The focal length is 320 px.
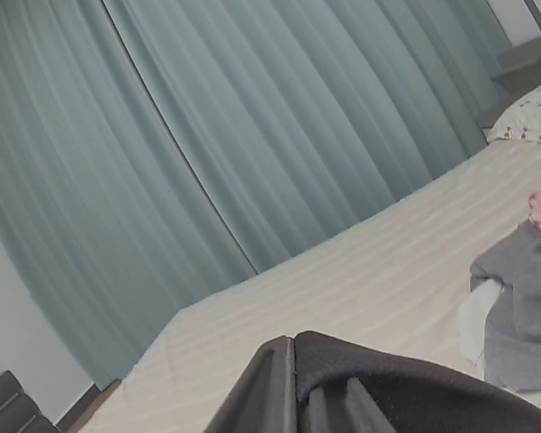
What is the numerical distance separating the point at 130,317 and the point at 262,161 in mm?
1283

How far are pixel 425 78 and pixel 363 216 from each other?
0.72 metres

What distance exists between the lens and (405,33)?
126.0cm

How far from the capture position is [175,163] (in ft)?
5.19

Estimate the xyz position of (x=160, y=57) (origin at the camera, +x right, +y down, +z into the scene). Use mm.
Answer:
(-573, -792, 1459)

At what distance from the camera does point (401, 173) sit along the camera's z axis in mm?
1410

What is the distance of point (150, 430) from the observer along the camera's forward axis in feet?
2.06

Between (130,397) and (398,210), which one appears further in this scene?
(398,210)

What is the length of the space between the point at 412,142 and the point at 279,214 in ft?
2.36

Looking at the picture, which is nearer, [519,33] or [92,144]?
[519,33]

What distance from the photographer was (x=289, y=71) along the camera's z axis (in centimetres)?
138.2

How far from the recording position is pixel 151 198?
1656 mm

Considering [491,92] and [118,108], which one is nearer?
[491,92]

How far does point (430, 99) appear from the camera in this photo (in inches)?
51.48

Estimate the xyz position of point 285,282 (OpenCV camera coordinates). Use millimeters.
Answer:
(50, 221, 1062)

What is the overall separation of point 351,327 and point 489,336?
308 mm

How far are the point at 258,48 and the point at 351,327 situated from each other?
4.210 ft

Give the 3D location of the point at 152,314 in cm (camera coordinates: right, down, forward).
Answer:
(-71.0, 59.9, 185.4)

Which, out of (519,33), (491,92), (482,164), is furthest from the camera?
(491,92)

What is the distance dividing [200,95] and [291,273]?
96.2 centimetres

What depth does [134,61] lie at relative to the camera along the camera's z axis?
1.48 meters

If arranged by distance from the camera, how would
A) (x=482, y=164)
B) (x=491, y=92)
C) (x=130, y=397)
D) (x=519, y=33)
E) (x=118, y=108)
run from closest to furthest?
(x=130, y=397) < (x=482, y=164) < (x=519, y=33) < (x=491, y=92) < (x=118, y=108)

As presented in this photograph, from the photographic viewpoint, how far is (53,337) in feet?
6.70
